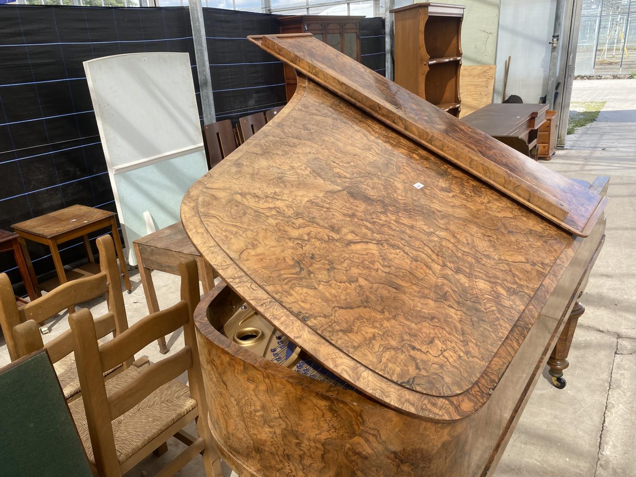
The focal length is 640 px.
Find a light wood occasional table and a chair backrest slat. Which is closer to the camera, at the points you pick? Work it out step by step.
Light wood occasional table: pixel (168, 261), depth ≈ 331.7 cm
Chair backrest slat: pixel (143, 334), depth ≈ 221.4 cm
Depths: 221.4 < 331.7
Closer: chair backrest slat
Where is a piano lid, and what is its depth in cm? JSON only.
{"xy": [385, 236], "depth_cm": 207.9}
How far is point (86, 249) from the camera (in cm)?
458.3
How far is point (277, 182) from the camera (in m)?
2.204
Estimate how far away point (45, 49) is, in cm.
422.7
